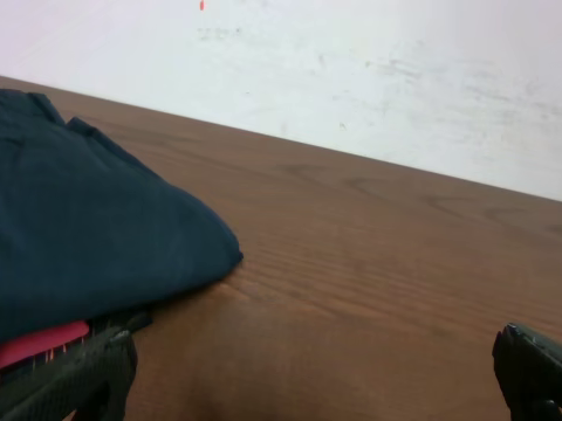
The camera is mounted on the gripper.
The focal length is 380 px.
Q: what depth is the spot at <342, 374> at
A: 10.8 inches
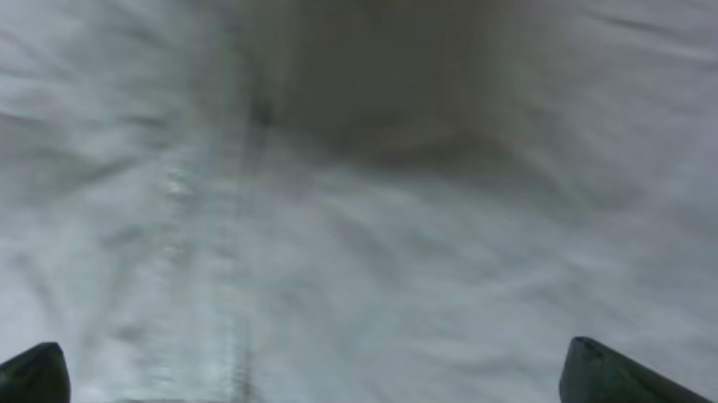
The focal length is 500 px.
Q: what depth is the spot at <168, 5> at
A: 8.0 inches
